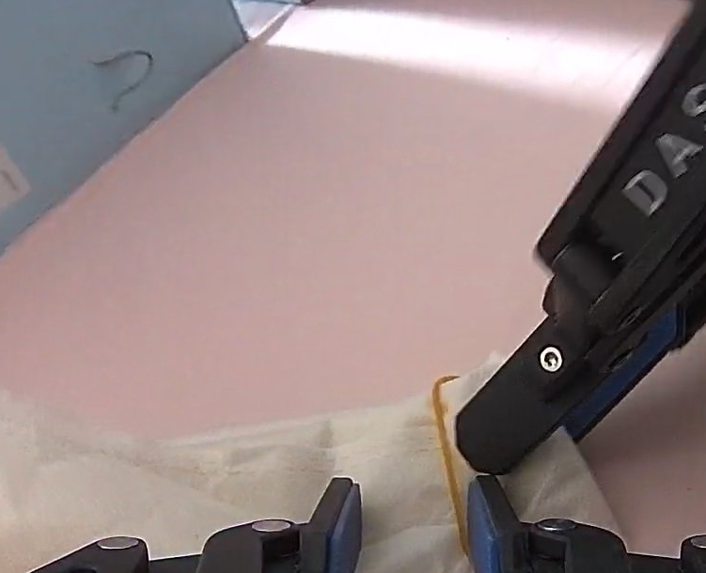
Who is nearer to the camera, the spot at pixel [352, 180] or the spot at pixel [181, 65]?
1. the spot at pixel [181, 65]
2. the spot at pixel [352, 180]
2
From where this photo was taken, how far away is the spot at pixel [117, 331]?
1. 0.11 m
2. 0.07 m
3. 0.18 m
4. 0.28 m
4
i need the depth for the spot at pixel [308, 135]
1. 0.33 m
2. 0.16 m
1
